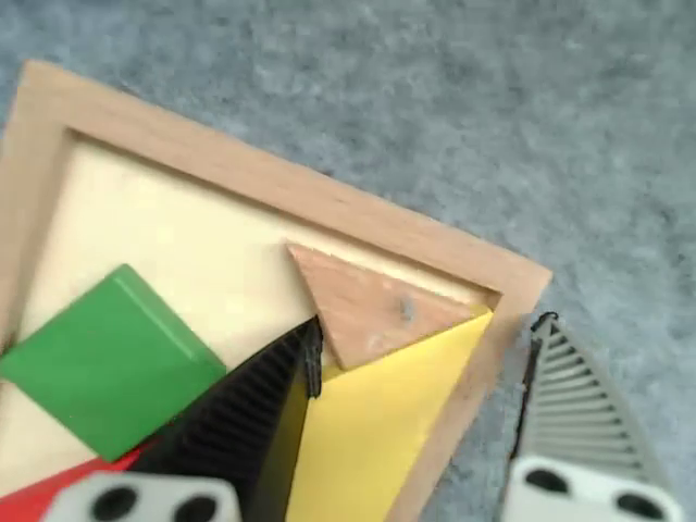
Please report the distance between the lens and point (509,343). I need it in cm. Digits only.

12

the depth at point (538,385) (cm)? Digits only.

10

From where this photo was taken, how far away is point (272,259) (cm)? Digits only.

11

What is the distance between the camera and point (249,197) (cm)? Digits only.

11

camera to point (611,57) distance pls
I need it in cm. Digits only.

11

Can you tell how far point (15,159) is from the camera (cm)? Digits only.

10

